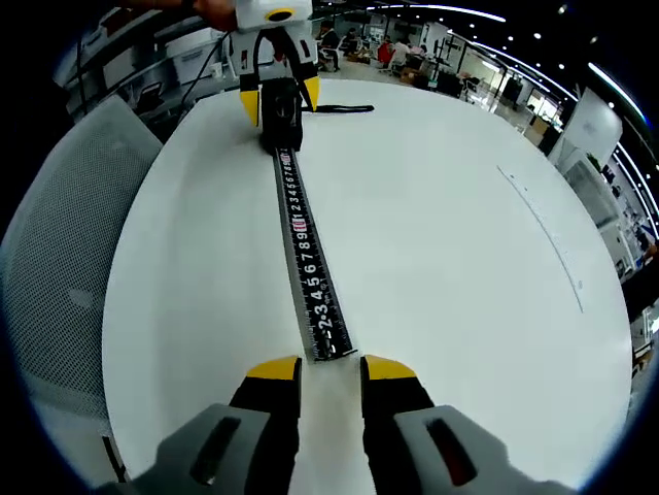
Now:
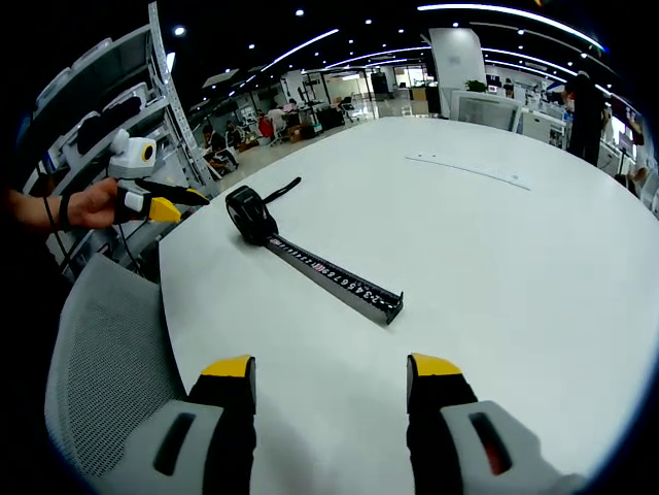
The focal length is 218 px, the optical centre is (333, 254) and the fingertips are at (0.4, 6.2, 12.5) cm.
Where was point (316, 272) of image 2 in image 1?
[290, 229]
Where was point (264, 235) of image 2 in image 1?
[279, 144]
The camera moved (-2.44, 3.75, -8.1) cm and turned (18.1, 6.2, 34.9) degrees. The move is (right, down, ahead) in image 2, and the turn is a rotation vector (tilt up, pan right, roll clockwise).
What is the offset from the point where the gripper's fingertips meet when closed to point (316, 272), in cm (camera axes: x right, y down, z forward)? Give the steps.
In image 1: (290, 229)
Lens distortion: small
With the camera's turn undone = (290, 229) rotated by (-18.1, -6.2, -34.9) degrees = (279, 333)
Parallax in y = 333 − 272 = 61 px
Pixels from centre = 333 − 254 = 79 px
Depth = (focal length × move down − pixels from centre × move ahead) / parallax = (218 × 3.75 − 79 × (-8.1)) / 61 = (817.5 − (-639.9)) / 61 = 1457.4 / 61 = 23.9 cm
Right of the camera = (x − centre x) × depth / focal length = (316 − 333) × 23.9 / 218 = -1.9 cm
Down from the camera = (y − centre y) × depth / focal length = (272 − 254) × 23.9 / 218 = 2.0 cm
From the fingertips = (right, down, depth) − fingertips = (-1.9, 2.0, 23.9) − (0.4, 6.2, 12.5) = (-2.3, -4.2, 11.4) cm
If I closed now, would that point be between the fingertips? no
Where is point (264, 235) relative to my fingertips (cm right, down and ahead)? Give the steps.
In image 1: (279, 144)
Lens distortion: too large to triangulate
Depth by eye ≈ 32.2 cm
Right of the camera ≈ -10.7 cm
Down from the camera ≈ -2.8 cm
From the fingertips = (right, down, depth) − fingertips = (-10.7, -2.8, 32.2) − (0.4, 6.2, 12.5) = (-11.1, -9.0, 19.7) cm
If I closed now, would that point be between the fingertips? no
